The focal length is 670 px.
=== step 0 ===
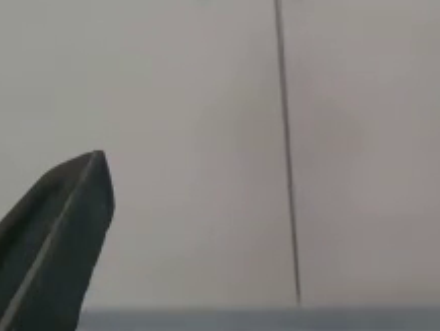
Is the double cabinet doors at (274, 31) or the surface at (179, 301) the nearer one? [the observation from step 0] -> The double cabinet doors at (274, 31)
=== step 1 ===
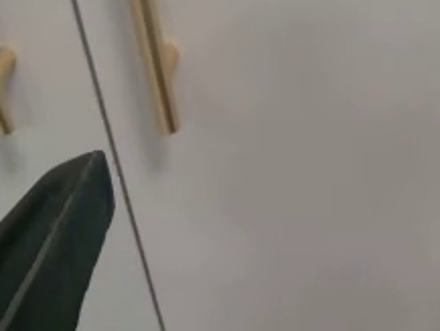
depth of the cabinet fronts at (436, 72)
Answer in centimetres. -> About 31.0 cm
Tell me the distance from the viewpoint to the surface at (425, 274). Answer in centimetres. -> About 39.9 cm
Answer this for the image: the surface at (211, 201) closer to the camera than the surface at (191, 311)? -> Yes
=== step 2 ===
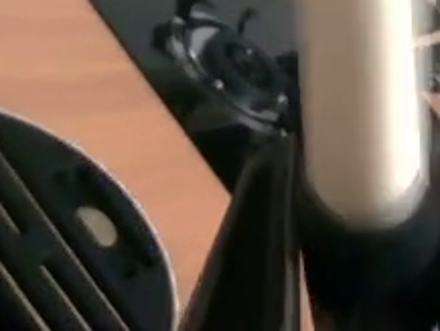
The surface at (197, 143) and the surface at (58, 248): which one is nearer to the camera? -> The surface at (58, 248)
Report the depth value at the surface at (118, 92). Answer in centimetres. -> About 70.9 cm
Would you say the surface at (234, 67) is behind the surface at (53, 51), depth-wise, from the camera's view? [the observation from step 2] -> Yes
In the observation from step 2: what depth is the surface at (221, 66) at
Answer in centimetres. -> About 86.2 cm
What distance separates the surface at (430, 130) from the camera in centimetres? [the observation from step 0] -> About 66.5 cm
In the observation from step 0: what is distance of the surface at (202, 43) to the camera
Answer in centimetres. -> About 63.5 cm
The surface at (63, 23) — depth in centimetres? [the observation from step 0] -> About 63.6 cm
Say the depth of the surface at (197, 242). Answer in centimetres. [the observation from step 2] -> About 61.2 cm
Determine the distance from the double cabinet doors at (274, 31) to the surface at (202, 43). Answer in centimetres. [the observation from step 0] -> About 7.0 cm
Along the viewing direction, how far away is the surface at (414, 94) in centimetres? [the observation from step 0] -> About 64.1 cm
